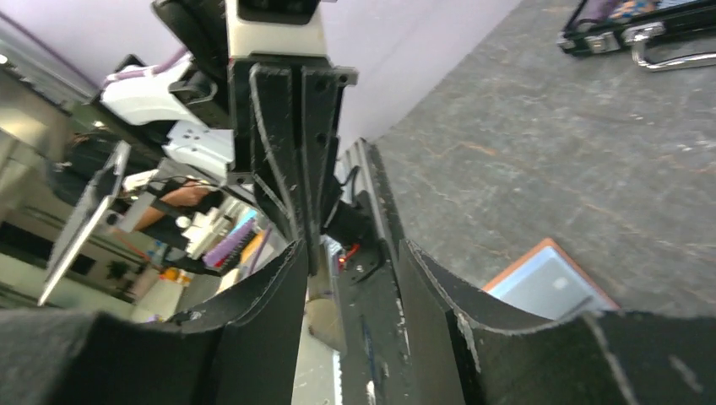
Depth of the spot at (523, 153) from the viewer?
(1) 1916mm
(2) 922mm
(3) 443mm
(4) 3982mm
3
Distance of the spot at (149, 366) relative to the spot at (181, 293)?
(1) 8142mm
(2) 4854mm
2
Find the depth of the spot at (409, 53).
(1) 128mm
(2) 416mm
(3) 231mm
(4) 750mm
4
